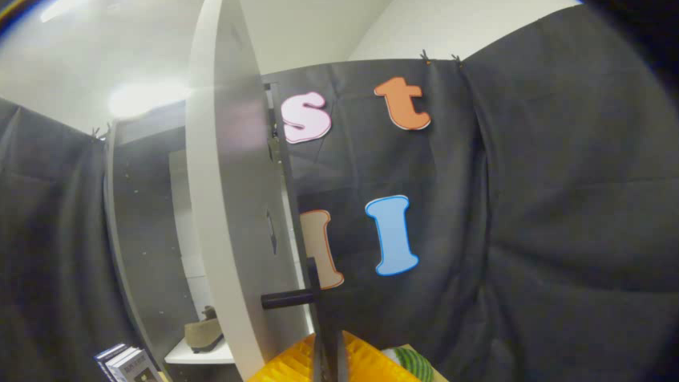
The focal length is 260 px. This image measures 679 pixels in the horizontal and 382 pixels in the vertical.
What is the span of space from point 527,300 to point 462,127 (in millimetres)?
790

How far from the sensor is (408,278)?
95.3 centimetres

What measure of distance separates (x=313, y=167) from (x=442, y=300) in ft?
2.661

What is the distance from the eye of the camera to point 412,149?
3.333ft

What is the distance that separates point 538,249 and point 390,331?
0.705 m

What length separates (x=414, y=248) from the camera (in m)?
0.968

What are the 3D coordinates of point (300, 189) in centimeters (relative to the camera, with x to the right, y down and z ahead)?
(-15.2, -0.8, 101.6)

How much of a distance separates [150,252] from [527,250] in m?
1.114

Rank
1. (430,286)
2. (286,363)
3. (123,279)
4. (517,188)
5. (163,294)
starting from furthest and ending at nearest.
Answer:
(430,286), (517,188), (163,294), (123,279), (286,363)

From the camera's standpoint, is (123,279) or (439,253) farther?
(439,253)

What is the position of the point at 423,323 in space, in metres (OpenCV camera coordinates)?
(0.365, 0.615, 0.927)

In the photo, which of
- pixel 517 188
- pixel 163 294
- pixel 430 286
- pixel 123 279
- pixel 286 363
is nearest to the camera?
pixel 286 363

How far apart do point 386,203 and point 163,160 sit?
31.21 inches

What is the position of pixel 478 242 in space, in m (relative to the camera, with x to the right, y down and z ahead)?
(0.561, 0.214, 0.928)

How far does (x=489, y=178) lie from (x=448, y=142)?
0.747 feet

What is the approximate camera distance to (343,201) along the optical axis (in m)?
1.001

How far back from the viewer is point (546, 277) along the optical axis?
60.9cm

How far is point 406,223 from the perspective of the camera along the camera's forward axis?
38.59 inches

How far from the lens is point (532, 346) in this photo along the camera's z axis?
584 millimetres

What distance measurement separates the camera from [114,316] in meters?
0.614

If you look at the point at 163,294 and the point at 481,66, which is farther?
the point at 481,66

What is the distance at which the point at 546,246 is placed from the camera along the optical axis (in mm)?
625

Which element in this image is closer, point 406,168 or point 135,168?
point 135,168
